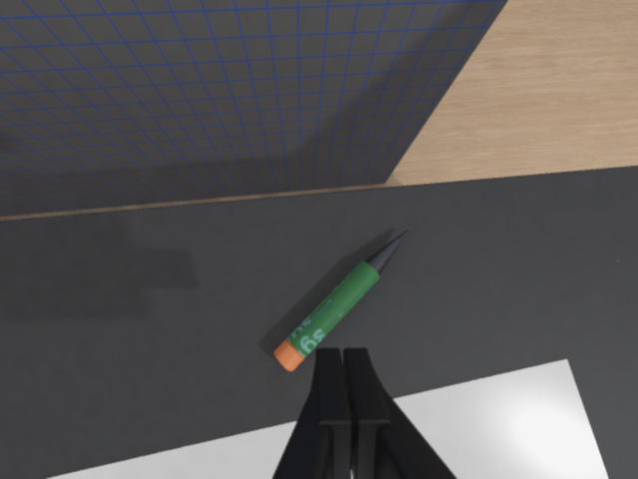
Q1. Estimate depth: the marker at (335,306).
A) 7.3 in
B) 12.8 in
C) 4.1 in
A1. A

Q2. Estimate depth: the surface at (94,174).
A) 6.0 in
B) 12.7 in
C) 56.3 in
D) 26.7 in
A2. D

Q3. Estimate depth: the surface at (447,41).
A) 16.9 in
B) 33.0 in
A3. A

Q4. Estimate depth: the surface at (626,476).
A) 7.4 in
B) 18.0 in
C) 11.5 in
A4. A

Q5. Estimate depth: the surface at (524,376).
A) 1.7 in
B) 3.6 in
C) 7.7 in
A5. C

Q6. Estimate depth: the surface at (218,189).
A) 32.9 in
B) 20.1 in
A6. A

